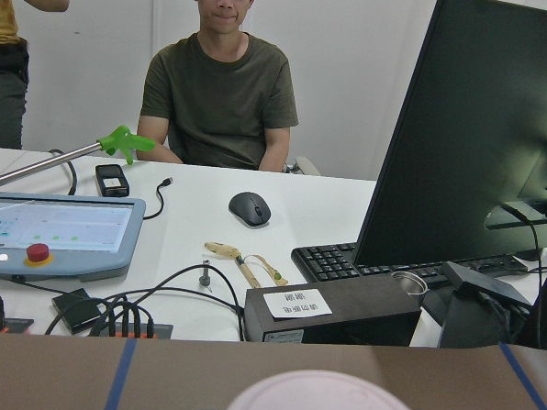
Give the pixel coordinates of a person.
column 219, row 98
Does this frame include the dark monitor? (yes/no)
yes
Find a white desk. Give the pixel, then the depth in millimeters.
column 190, row 255, 735 mm
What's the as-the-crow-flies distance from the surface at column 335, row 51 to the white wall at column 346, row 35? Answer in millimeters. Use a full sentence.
The distance of the surface at column 335, row 51 from the white wall at column 346, row 35 is about 95 mm.
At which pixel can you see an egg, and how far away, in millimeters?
I can't spot any egg.
